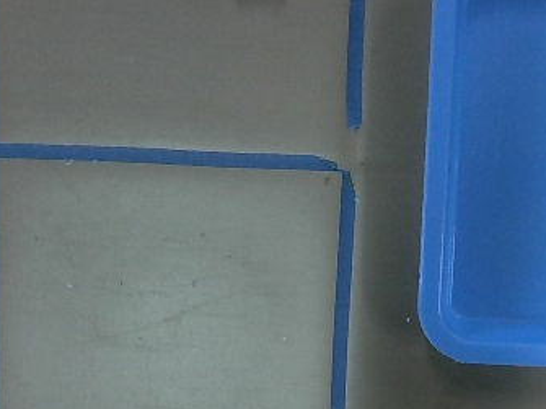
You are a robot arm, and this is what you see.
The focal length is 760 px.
* **viewer distance to the surface at (168,95):** 519 millimetres
* **depth of the surface at (509,59):** 493 millimetres
* **d(the surface at (198,390), the surface at (168,95)):** 203 millimetres
* **straight-line distance the surface at (509,59) to the surface at (87,372):** 356 millimetres
* **the surface at (328,20) / the surface at (266,214) distance:** 133 millimetres
* **depth of the surface at (87,372):** 530 millimetres
